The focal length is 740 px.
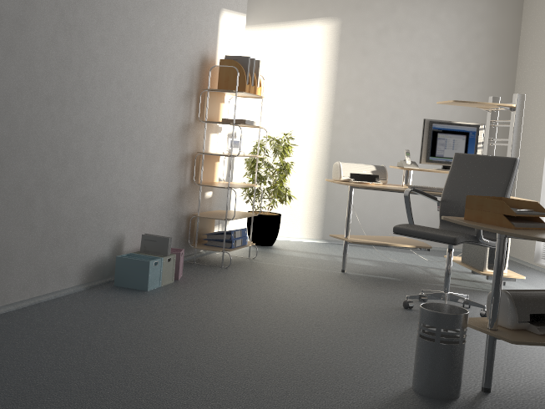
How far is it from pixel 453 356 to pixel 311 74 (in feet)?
16.0

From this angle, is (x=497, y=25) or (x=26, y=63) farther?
(x=497, y=25)

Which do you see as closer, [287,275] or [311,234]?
[287,275]

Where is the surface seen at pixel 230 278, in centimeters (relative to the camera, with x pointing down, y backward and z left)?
(54, -540, 30)

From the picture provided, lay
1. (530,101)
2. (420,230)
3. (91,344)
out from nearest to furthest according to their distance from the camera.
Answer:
(91,344) < (420,230) < (530,101)

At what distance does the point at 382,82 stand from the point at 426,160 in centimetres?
178

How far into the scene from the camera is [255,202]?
7.65 metres

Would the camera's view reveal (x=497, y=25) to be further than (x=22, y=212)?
Yes

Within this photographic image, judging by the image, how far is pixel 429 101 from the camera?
7.78 meters

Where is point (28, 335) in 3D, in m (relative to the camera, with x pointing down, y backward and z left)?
(0.63, -3.54, 1.16)

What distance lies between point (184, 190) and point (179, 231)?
1.07ft

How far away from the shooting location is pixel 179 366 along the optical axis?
328 cm

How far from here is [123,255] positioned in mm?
4834

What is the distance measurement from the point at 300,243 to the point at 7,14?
439 cm

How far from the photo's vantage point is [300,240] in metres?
7.72

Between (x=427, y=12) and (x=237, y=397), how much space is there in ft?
18.9

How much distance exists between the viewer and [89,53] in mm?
4421

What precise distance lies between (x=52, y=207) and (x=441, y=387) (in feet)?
7.84

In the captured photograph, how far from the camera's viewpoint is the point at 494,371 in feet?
11.9

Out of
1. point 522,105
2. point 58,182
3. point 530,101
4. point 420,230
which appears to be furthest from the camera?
point 530,101

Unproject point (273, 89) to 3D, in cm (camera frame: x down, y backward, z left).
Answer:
(-118, -756, -1)

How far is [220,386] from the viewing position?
10.1 ft

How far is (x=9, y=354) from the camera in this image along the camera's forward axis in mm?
3248
